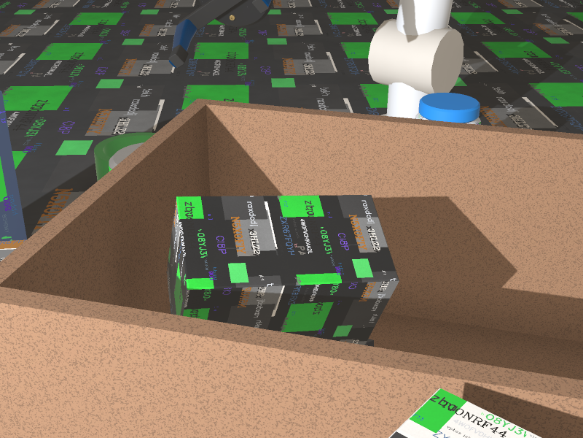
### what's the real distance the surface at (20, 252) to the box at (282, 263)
14.1 centimeters

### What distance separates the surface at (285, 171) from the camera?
59.4 centimeters

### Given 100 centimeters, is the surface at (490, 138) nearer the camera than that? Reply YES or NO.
YES

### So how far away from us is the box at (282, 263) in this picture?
42.9 centimeters

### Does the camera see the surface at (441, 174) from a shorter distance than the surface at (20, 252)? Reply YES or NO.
NO

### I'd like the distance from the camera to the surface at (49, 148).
95.7 centimeters

